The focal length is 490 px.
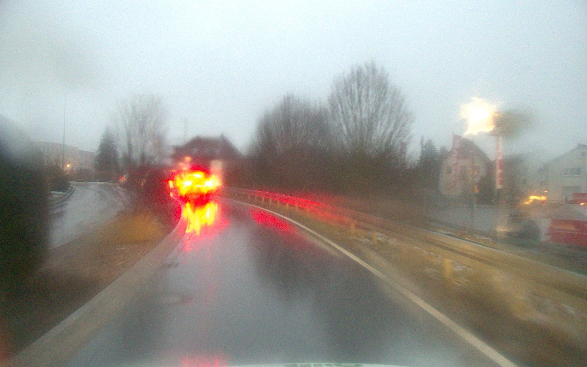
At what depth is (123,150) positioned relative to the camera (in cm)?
1335

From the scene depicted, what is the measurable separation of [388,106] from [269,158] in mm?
13393

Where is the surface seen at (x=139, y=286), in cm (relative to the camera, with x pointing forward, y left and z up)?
(693, 223, -142)

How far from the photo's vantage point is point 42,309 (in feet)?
17.2

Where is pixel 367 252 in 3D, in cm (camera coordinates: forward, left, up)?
(1071, -151, -149)

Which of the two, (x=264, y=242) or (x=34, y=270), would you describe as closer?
(x=34, y=270)

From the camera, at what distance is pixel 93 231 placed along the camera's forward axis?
10033mm

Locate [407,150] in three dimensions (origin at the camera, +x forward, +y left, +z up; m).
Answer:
(23.38, -5.18, 1.34)

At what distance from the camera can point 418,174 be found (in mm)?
42513

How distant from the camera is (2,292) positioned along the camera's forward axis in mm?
5423

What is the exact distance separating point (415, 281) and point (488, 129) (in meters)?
2.49

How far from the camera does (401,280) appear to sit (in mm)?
7454

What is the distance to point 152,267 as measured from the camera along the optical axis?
8.09 m

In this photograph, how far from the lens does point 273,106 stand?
3511 cm

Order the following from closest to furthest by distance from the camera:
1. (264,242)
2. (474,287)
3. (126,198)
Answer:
(474,287) < (126,198) < (264,242)

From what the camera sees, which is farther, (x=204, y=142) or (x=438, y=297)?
(x=204, y=142)

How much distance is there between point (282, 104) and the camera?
34.4m

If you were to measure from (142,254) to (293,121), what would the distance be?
25.4 meters

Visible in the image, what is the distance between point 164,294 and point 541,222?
22.5m

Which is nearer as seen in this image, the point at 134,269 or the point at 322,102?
the point at 134,269

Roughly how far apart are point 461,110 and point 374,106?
55.9 ft

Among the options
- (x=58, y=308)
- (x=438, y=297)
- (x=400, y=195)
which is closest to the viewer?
(x=58, y=308)

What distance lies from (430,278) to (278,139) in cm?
2621
